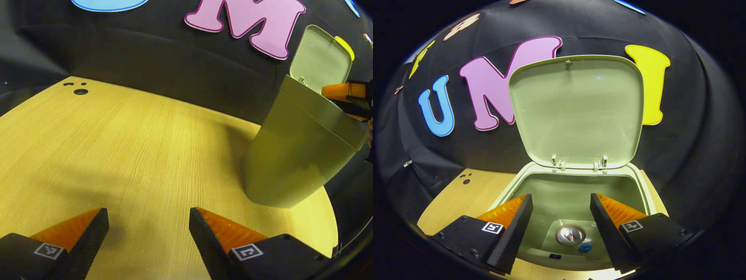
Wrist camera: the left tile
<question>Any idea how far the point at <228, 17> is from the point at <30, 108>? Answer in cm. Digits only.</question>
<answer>66.4</answer>
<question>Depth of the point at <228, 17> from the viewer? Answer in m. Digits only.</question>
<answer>0.371</answer>
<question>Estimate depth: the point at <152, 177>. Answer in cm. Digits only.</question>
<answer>33.1</answer>
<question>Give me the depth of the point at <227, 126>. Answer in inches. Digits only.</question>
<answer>24.3</answer>
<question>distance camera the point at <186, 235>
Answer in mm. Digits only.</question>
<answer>252</answer>
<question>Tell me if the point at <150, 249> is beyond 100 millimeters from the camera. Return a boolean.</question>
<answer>true</answer>
